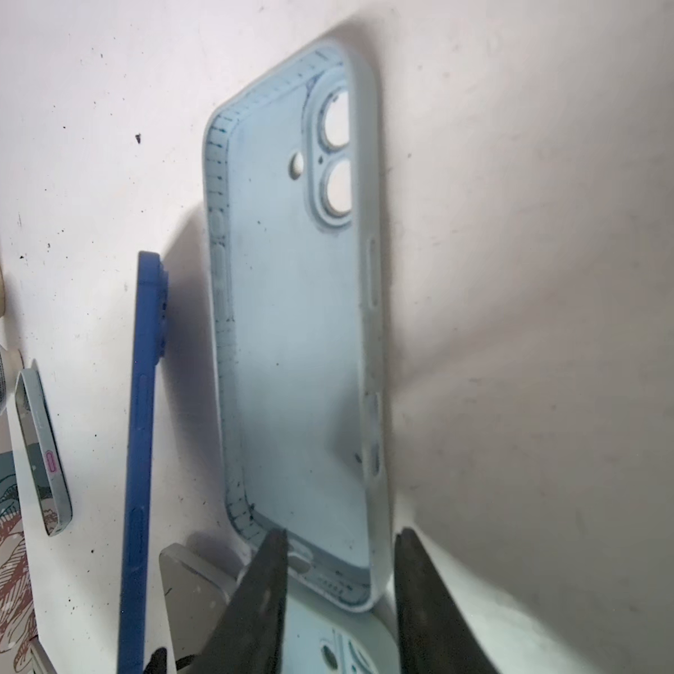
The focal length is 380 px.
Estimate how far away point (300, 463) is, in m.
0.135
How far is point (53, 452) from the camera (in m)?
0.355
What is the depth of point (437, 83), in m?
0.090
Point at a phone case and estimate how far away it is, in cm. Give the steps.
Location: (295, 251)
Endpoints: (288, 60), (304, 583)
Size in the image = √((304 - 288)² + (583 - 60)²) = 523 px
Real size ≈ 16.2 cm
Depth = focal length · real size / size in the image = 380 · 16.2 / 523 = 11.8 cm
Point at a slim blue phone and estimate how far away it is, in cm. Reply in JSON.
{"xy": [130, 649], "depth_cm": 13.8}
